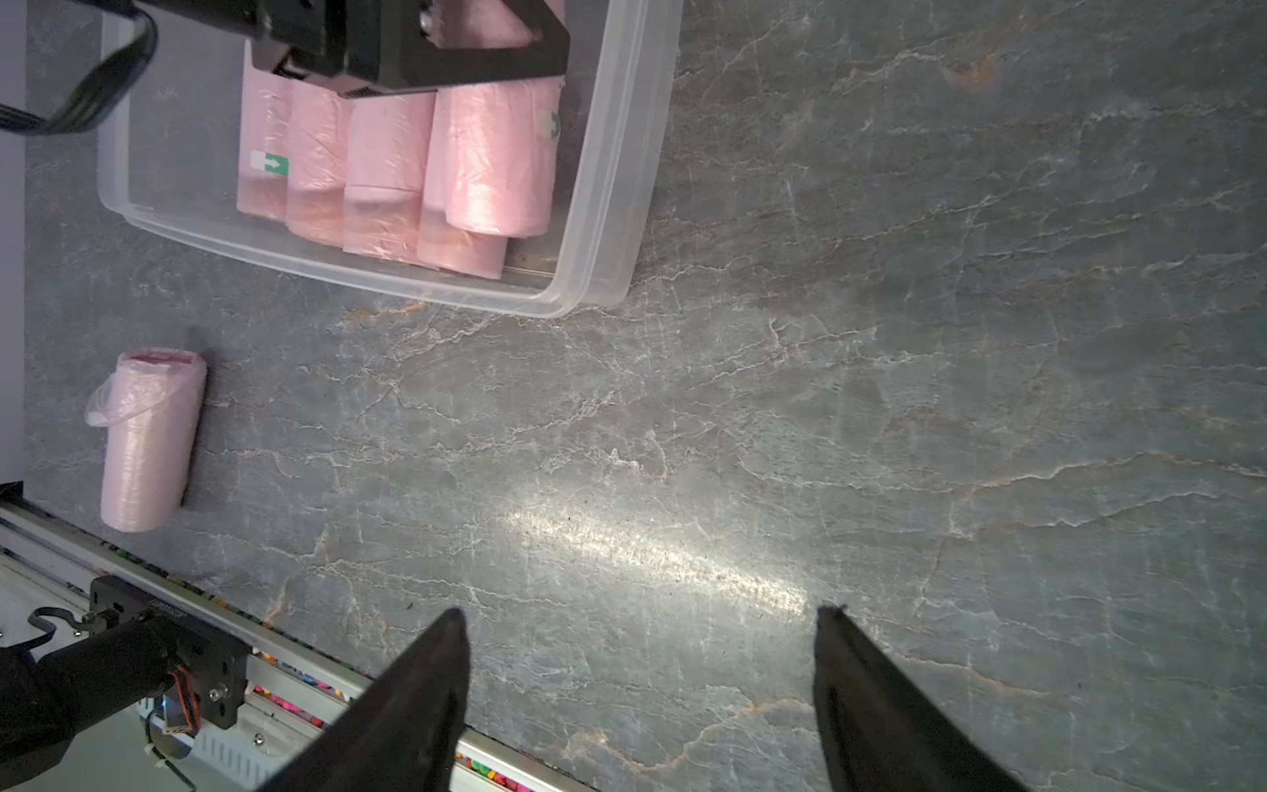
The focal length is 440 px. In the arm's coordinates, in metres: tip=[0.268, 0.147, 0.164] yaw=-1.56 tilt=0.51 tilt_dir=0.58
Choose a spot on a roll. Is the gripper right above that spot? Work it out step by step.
Roll: at (147, 402)
Spot straight below the gripper: (718, 477)
Offset right in the image: about -0.413 m
Offset up in the image: about 0.028 m
Image right, in the arm's axes = (cos(yaw), sin(yaw)) = (cos(-1.56), sin(-1.56)) = (0.011, -1.000)
Image up, in the arm's axes = (-sin(yaw), cos(yaw)) = (1.000, 0.011)
Move = offset right * image right + offset up * image up = -0.413 * (0.011, -1.000) + 0.028 * (1.000, 0.011) = (0.023, 0.413) m
Goal = tip + move = (0.268, 0.147) + (0.023, 0.413) = (0.291, 0.560) m
Distance to move = sqrt(0.023^2 + 0.413^2) = 0.414 m
Lined up (within 0.02 m)? 0.414 >= 0.02, so no
